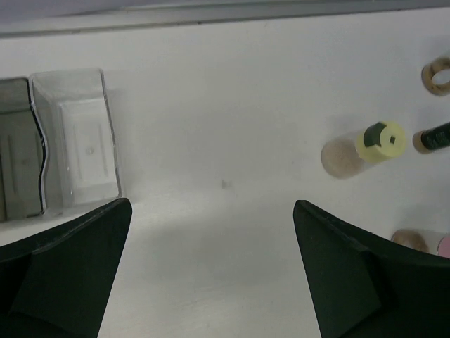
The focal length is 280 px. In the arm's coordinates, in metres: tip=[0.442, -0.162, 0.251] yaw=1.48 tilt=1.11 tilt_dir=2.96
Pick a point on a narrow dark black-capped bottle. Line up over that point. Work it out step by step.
Narrow dark black-capped bottle: pixel (430, 140)
Spot straight below the gripper: (185, 223)
Offset right in the picture ≈ 0.377 m
Offset up in the picture ≈ 0.134 m
Picture right, in the arm's axes = (cos(yaw), sin(yaw)) = (cos(1.48), sin(1.48)) = (0.091, 0.996)
Picture up, in the arm's axes = (-sin(yaw), cos(yaw)) = (-0.996, 0.091)
Move = offset right * picture right + offset up * picture up = 0.377 * (0.091, 0.996) + 0.134 * (-0.996, 0.091) = (-0.099, 0.388) m
Target = tip + move = (0.442, -0.162) + (-0.099, 0.388) = (0.343, 0.226) m
Length of the move = sqrt((-0.099)^2 + 0.388^2) = 0.400 m
Already lined up (within 0.02 m)? 0.400 >= 0.02, so no
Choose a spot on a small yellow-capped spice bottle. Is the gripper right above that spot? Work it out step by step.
Small yellow-capped spice bottle: pixel (383, 139)
Spot straight below the gripper: (185, 223)
Offset right in the picture ≈ 0.222 m
Offset up in the picture ≈ 0.097 m
Picture right, in the arm's axes = (cos(yaw), sin(yaw)) = (cos(1.48), sin(1.48)) = (0.091, 0.996)
Picture up, in the arm's axes = (-sin(yaw), cos(yaw)) = (-0.996, 0.091)
Move = offset right * picture right + offset up * picture up = 0.222 * (0.091, 0.996) + 0.097 * (-0.996, 0.091) = (-0.076, 0.230) m
Target = tip + move = (0.442, -0.162) + (-0.076, 0.230) = (0.366, 0.068) m
Length of the move = sqrt((-0.076)^2 + 0.230^2) = 0.242 m
Lined up (within 0.02 m)? 0.242 >= 0.02, so no
